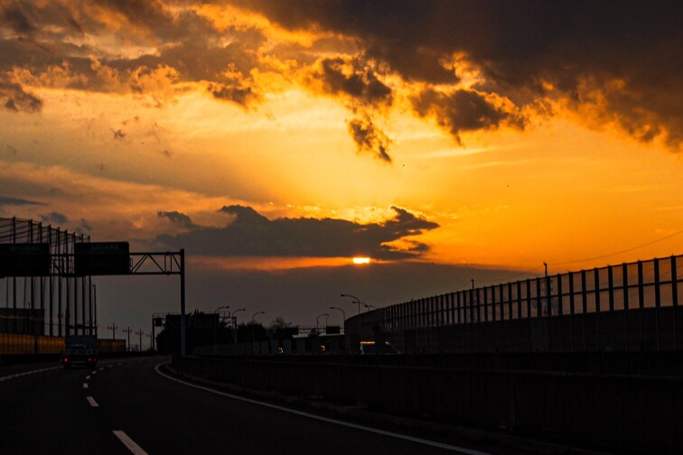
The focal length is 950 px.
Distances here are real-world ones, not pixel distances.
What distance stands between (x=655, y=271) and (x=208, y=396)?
17.9m

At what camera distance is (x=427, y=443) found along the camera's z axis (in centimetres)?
1208

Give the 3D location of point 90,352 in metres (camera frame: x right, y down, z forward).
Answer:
(-15.93, 7.96, 60.44)

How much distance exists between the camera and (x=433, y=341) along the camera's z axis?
5272 cm

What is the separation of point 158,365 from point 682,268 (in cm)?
4191

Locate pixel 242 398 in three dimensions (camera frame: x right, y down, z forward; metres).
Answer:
(-2.35, 4.07, 22.49)

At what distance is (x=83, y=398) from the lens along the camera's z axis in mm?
22206

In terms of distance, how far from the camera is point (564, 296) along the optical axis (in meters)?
40.2

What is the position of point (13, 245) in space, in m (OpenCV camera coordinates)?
(-22.29, 1.20, 64.73)

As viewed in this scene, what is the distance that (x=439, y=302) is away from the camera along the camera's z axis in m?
57.5

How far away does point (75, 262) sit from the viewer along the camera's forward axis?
64.4 m

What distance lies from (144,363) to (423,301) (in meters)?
25.5

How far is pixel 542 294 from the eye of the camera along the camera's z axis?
42293 millimetres

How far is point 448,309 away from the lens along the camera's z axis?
5525 centimetres

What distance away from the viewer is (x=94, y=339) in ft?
216

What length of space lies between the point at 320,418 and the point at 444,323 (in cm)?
4065
